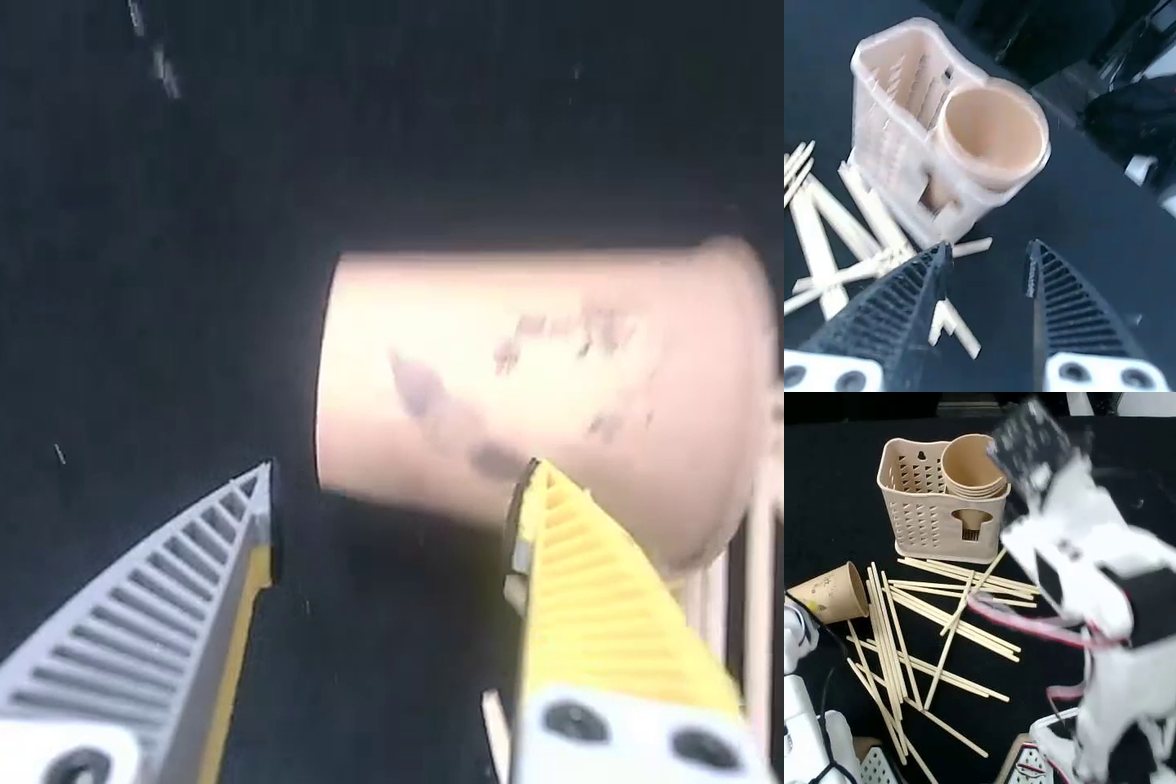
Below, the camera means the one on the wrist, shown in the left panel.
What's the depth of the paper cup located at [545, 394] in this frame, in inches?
That's 5.8in.

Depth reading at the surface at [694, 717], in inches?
Around 3.1in.

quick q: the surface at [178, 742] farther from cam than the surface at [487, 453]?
No.

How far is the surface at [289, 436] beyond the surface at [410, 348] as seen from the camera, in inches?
The surface at [289, 436] is 2.1in farther back.

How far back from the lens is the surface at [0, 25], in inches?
That's 8.9in.

